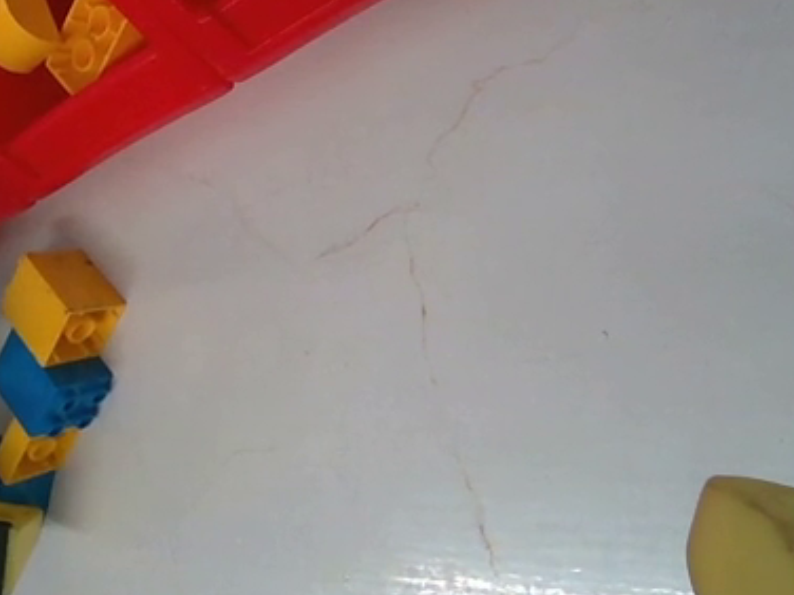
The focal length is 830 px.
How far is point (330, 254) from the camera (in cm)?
29.8
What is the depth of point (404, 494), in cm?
28.3
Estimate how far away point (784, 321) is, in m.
0.214
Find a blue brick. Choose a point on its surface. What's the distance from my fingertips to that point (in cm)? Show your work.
Where the fingertips would meet: pixel (293, 513), depth ≈ 9.4 cm
Blue brick: pixel (58, 397), depth ≈ 35.0 cm
Ahead = object depth - fingertip depth = 35.0 - 9.4 = 25.6 cm
Right of the fingertips ≈ -9.6 cm
Down from the fingertips ≈ 4.3 cm
Straight-line distance = √(ahead² + right² + down²) = √(25.6² + (-9.6)² + 4.3²) = 27.7 cm
